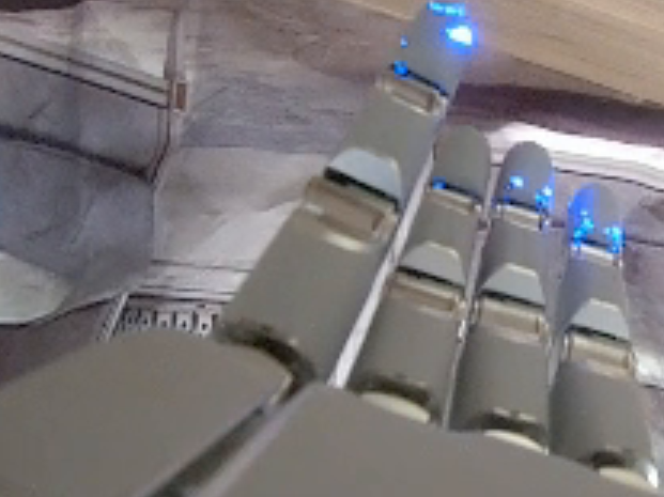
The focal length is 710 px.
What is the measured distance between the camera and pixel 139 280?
60.9 cm

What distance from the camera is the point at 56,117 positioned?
677 millimetres

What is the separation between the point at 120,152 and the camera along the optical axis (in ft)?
2.104

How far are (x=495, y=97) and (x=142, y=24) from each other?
278mm

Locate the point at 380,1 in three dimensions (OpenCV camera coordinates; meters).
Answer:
(0.040, -0.176, 0.572)

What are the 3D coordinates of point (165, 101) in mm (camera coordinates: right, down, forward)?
(-117, -105, 627)

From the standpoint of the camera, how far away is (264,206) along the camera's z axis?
58.3 centimetres

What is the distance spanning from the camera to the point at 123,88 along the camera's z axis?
25.40 inches

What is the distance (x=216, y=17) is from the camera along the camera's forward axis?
62.1 centimetres

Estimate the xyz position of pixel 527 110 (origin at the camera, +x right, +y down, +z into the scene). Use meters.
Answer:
(0.156, -0.104, 0.564)

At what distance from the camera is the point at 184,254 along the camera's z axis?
1.954 ft

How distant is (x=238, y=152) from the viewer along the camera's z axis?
0.596 meters

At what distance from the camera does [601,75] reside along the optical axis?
54.1cm
